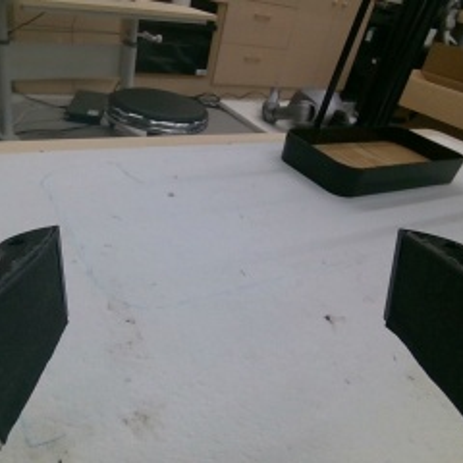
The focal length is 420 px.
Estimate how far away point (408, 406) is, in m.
0.198
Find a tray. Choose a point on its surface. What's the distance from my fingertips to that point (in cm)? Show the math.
Where the fingertips would meet: at (223, 255), depth ≈ 11.2 cm
Tray: at (411, 164), depth ≈ 41.6 cm
Ahead = object depth - fingertip depth = 41.6 - 11.2 = 30.4 cm
Right of the fingertips ≈ 21.8 cm
Down from the fingertips ≈ -7.3 cm
Distance = sqrt(ahead^2 + right^2 + down^2) = sqrt(30.4^2 + 21.8^2 + (-7.3)^2) = 38.1 cm
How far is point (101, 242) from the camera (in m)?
0.272
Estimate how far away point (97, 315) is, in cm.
21.4
